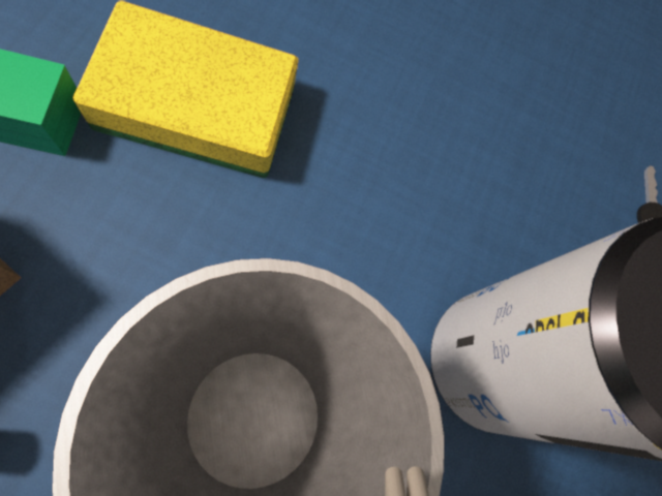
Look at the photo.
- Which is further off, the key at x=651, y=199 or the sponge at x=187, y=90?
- the key
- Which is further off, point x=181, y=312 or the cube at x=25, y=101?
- the cube at x=25, y=101
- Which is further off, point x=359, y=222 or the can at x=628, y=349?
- point x=359, y=222
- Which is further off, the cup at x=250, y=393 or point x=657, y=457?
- the cup at x=250, y=393
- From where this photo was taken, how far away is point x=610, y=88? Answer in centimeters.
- 29.9 cm
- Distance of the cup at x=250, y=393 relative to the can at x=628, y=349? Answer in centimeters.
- 14.7 cm
